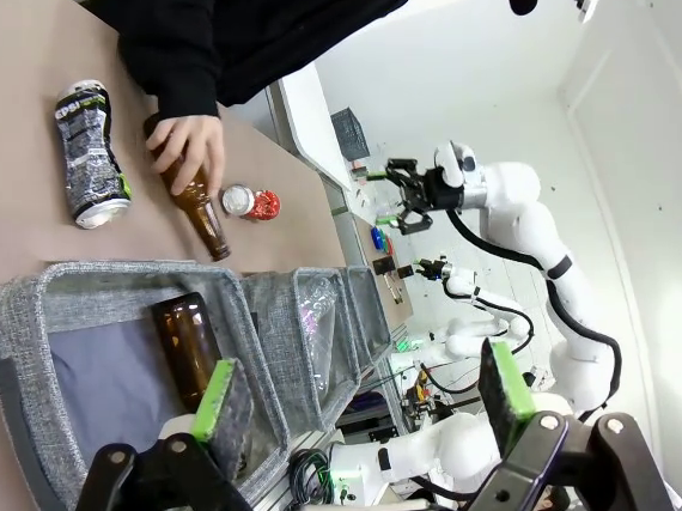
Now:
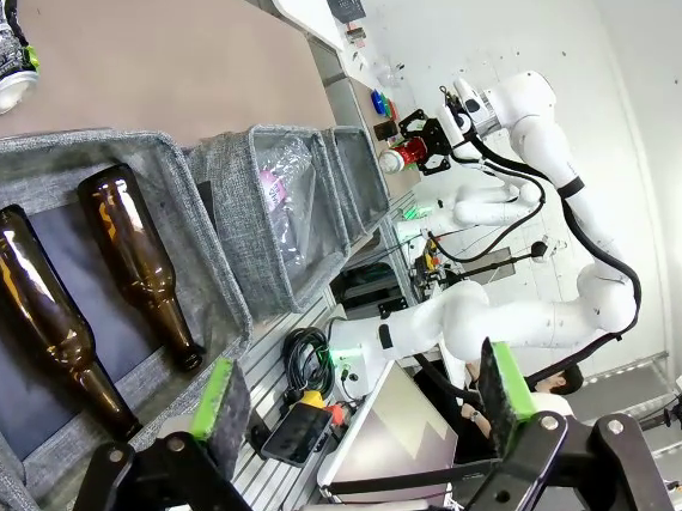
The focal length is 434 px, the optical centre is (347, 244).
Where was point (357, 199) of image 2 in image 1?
[365, 332]
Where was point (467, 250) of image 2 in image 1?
[457, 382]
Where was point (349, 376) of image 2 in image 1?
[348, 496]
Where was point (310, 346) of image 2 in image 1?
[312, 466]
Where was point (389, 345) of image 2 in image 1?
[387, 467]
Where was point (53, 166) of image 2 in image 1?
[132, 284]
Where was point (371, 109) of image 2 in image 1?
[371, 244]
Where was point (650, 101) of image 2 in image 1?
[635, 229]
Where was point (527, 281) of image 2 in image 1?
hidden
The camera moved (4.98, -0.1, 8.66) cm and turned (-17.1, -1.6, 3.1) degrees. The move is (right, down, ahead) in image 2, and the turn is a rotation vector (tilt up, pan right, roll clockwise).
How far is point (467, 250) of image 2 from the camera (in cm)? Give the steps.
Same point in image 1: (457, 382)
Lens distortion: too large to triangulate
Estimated depth ~ 296.7 cm
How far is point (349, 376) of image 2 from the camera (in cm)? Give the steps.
Same point in image 1: (348, 496)
Lens distortion: too large to triangulate
Estimated depth ~ 101.6 cm
